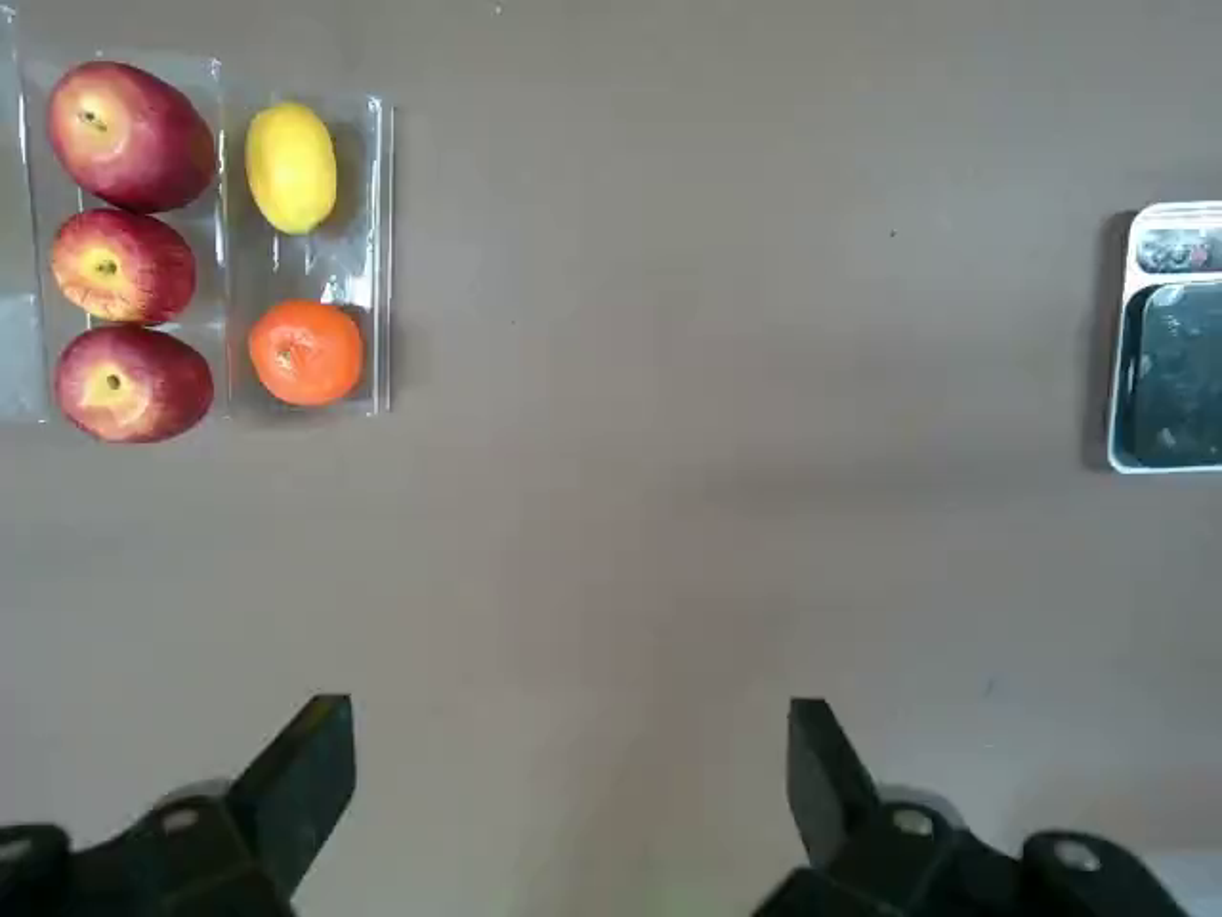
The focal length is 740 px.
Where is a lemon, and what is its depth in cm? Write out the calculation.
Position in the image: (291, 151)
Edges: (286, 102), (296, 233)
Size in pixels = sqrt((296 - 286)^2 + (233 - 102)^2) = 131 px
True size: about 8.2 cm
Depth = focal length * true size / size in pixels = 740 * 8.2 / 131 = 46.3 cm
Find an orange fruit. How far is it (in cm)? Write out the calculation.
Position in the image: (308, 352)
Edges: (251, 353), (361, 353)
Size in pixels = 361 - 251 = 110 px
True size: about 7.2 cm
Depth = focal length * true size / size in pixels = 740 * 7.2 / 110 = 48.4 cm
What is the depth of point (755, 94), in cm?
53.4
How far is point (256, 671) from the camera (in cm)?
63.0
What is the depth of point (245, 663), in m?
0.629
